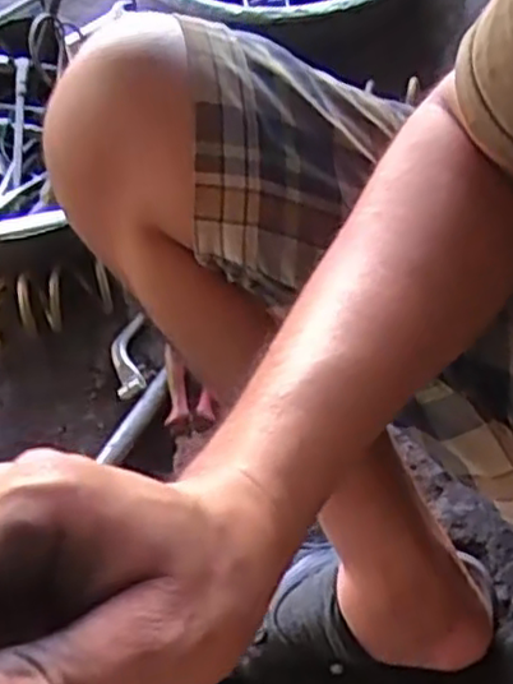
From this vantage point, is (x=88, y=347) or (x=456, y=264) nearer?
(x=456, y=264)

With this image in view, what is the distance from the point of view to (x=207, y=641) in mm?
228

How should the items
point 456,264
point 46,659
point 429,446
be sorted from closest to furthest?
point 46,659, point 456,264, point 429,446

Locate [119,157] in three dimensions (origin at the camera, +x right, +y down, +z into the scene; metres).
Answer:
(-0.075, -0.101, 0.440)

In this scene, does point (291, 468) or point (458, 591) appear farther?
point (458, 591)

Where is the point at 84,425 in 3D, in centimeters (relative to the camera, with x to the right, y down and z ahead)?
(-17.1, 8.3, 82.9)

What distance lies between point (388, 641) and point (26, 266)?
0.507 m

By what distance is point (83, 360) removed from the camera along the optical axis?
2.935ft

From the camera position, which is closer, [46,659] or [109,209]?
[46,659]

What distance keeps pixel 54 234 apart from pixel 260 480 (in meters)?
0.617

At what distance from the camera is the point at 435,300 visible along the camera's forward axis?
363 mm

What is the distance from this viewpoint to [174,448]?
0.797 m

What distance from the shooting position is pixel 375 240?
0.363 metres

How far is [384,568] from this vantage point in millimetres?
593

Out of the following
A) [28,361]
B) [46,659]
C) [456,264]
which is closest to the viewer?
[46,659]

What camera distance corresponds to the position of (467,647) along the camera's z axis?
25.27 inches

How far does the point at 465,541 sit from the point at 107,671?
1.952 ft

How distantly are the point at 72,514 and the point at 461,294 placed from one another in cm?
23.0

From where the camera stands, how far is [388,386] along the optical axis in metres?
0.338

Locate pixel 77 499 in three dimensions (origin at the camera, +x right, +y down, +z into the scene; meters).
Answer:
(-0.047, 0.041, 0.219)

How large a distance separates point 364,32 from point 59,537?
34.16 inches

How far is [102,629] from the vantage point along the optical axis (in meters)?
0.211

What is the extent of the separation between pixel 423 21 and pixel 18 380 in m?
0.658
